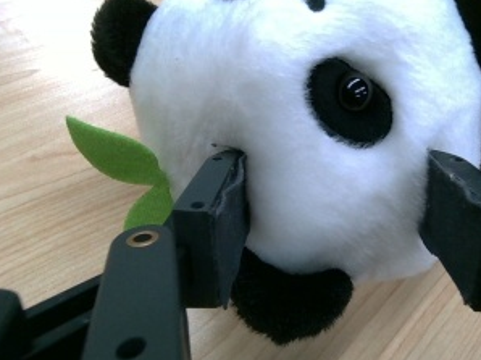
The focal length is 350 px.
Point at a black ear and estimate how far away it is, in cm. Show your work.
Pixel: (126, 10)
Opposite edges: (92, 27), (140, 43)
Span in the image = sqrt((140 - 92)^2 + (43 - 27)^2) = 51 px
Physical span ≈ 1.5 cm
Distance from the camera = focal length * physical span / span in the image = 350 * 1.5 / 51 = 10.3 cm
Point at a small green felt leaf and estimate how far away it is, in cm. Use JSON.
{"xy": [117, 154], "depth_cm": 11.9}
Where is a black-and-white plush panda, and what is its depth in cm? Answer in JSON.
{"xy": [336, 75], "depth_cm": 8.2}
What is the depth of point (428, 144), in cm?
8.7
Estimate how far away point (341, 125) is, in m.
0.084
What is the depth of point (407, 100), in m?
0.084
